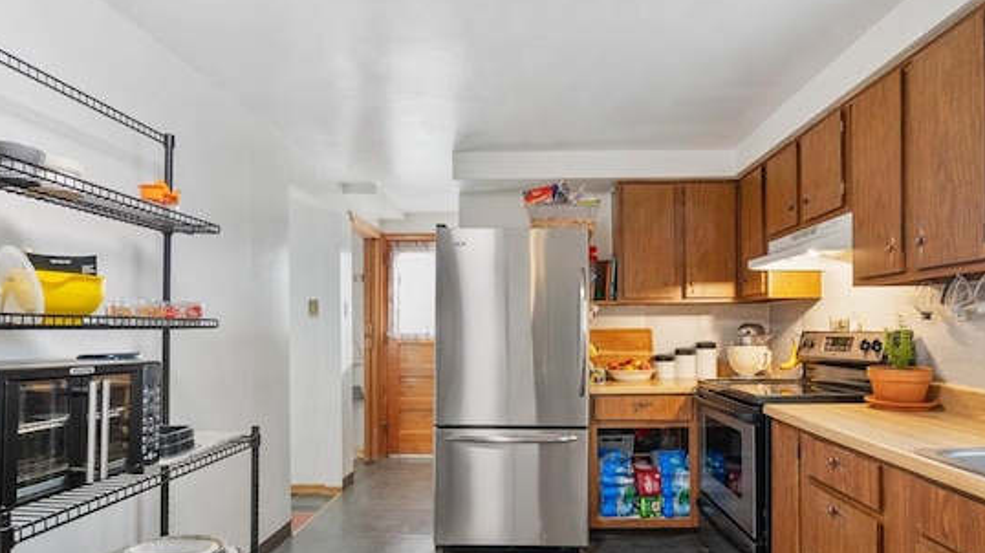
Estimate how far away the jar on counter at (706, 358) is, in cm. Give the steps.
Endpoints: (706, 341), (707, 379)
Physical span ≈ 24.0 cm
Apparent span = √((707 - 706)² + (379 - 341)²) = 38 px
Focal length ≈ 580 px
Depth = focal length × physical span / apparent span = 580 × 24.0 / 38 = 366.3 cm
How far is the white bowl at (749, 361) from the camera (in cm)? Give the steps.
Endpoints: (727, 361), (772, 361)
Physical span ≈ 26.1 cm
Apparent span = 772 - 727 = 45 px
Depth = focal length × physical span / apparent span = 580 × 26.1 / 45 = 336.4 cm
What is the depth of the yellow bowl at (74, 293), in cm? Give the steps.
Endpoints: (41, 292), (104, 297)
Physical span ≈ 14.6 cm
Apparent span = √((104 - 41)² + (297 - 292)²) = 63 px
Depth = focal length × physical span / apparent span = 580 × 14.6 / 63 = 134.4 cm
